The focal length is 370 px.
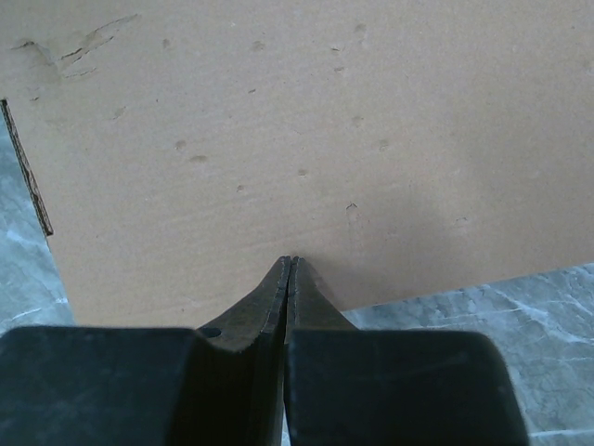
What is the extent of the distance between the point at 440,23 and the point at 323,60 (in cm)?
4.4

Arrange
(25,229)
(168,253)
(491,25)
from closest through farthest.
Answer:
(491,25), (168,253), (25,229)

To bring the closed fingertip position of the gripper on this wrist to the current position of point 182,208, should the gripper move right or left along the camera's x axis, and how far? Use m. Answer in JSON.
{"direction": "left", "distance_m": 0.045}

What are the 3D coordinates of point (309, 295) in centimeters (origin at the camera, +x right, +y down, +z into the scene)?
(0.2, 2.1, 10.1)

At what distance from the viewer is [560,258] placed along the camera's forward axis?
5.50 inches

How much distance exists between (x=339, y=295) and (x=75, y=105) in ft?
0.443

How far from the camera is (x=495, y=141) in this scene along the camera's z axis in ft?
0.446

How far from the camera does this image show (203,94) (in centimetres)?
14.4

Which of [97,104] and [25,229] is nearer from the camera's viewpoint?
[97,104]

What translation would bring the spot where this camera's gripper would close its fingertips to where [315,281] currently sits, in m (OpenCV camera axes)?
(0.010, 0.006, 0.002)

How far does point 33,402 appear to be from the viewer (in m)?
0.030

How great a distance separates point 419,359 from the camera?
0.105ft

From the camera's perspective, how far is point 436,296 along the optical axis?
0.690ft

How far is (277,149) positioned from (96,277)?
0.324 ft

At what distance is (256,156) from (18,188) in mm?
180

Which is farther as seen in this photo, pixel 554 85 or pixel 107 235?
pixel 107 235

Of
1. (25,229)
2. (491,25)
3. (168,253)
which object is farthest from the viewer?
(25,229)

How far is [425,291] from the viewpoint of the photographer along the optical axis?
14.7 centimetres

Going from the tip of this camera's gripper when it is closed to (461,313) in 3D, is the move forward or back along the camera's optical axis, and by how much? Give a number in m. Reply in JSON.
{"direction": "forward", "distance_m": 0.061}

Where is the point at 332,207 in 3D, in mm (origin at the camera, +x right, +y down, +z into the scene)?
(12, -5, 146)

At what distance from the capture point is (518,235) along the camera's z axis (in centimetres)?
14.0

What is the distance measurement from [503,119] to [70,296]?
0.642ft

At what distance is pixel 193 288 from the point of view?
157 millimetres

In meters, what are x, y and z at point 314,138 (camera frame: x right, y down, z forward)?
(0.004, -0.032, 0.143)

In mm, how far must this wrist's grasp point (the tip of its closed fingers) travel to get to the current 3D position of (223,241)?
30

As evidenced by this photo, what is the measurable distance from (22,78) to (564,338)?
0.986 ft

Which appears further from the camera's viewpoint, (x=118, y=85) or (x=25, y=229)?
(x=25, y=229)
